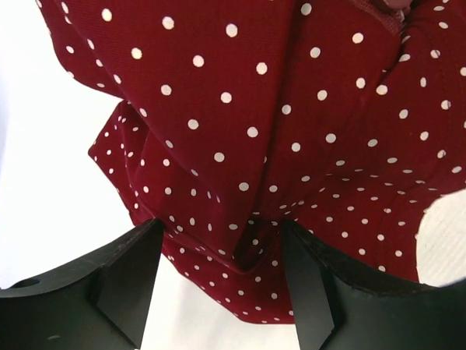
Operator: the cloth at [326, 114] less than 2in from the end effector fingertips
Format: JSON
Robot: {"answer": false}
